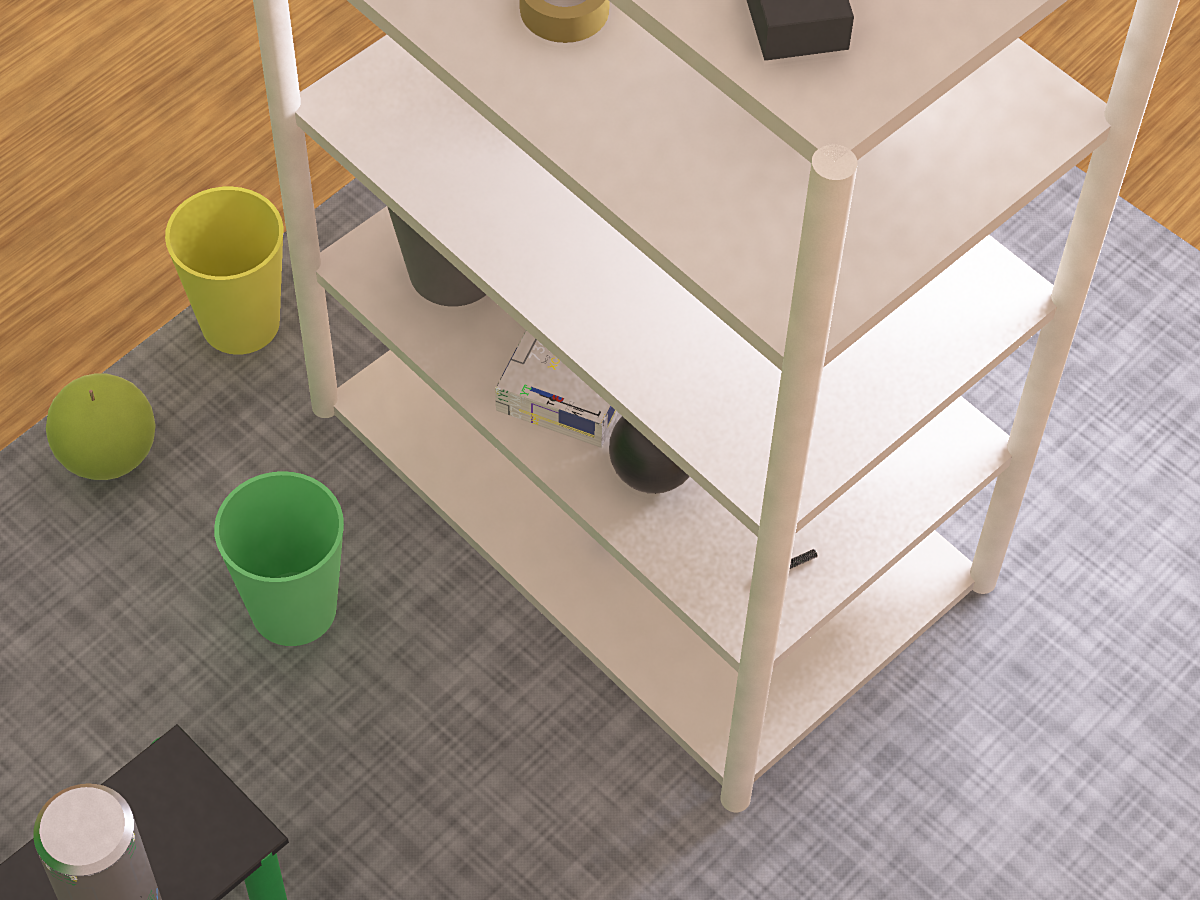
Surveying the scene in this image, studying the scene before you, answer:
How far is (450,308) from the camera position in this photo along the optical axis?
63.80 inches

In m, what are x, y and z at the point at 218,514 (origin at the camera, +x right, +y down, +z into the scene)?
(-0.250, 0.042, 1.605)

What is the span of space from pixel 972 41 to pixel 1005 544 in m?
0.61

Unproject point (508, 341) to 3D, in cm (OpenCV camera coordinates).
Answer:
(-6.0, -7.1, 160.7)

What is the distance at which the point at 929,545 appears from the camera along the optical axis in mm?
1718

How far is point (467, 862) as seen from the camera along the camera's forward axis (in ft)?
5.24

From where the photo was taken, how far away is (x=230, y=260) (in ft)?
5.93

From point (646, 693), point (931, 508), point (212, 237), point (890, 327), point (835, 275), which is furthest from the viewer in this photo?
point (212, 237)

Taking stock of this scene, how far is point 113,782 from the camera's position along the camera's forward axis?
1.46 meters

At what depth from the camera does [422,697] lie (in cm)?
166.0

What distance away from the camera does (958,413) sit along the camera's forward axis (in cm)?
158.3

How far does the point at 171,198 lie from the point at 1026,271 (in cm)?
141.1

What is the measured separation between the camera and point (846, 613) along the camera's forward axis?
1.69 metres

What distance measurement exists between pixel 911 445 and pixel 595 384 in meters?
0.27

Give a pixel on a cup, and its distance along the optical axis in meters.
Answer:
[230, 248], 1.800 meters

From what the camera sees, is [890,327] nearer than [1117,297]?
Yes

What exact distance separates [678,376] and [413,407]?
1.362ft

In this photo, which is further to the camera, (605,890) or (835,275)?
(605,890)
